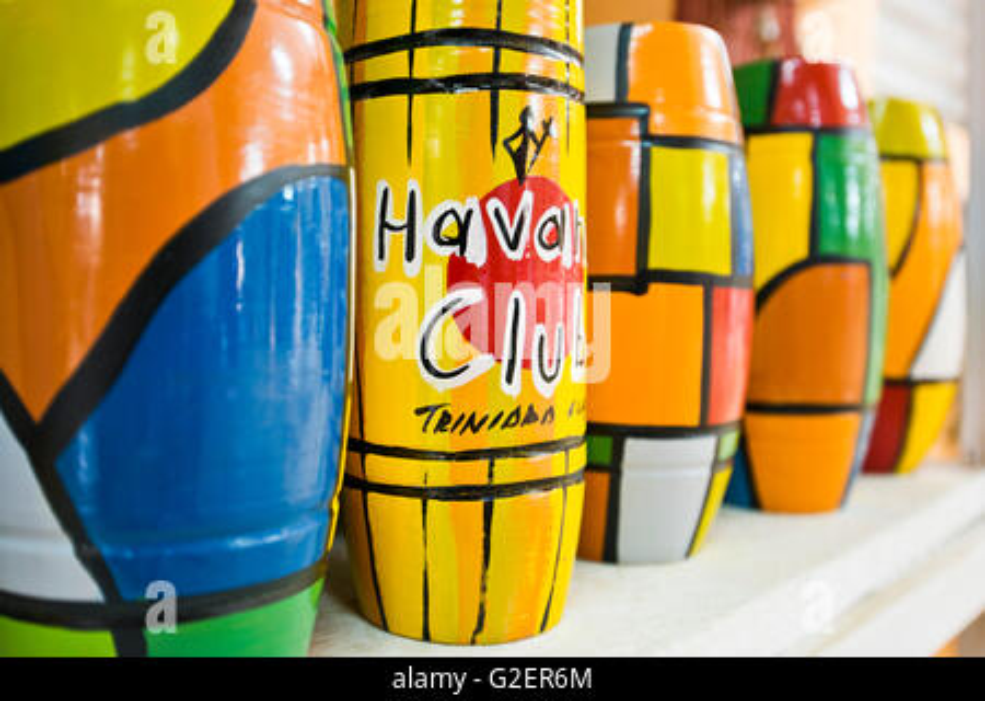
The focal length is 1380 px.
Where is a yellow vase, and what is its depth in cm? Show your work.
Position in the image: (918, 283)
Edge pixels: (913, 467), (918, 104)
Size in pixels = sqrt((918 - 913)^2 + (467 - 104)^2) = 363 px
Real size: about 23.1 cm
Depth = focal length * real size / size in pixels = 1380 * 23.1 / 363 = 87.8 cm
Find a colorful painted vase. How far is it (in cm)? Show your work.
Position in the image: (666, 290)
Edge pixels: (657, 561), (666, 23)
Size in pixels = sqrt((666 - 657)^2 + (561 - 23)^2) = 538 px
Real size: about 26.0 cm
Depth = focal length * real size / size in pixels = 1380 * 26.0 / 538 = 66.7 cm
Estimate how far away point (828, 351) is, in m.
0.767
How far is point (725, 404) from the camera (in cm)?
68.2
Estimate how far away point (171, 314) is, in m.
0.481
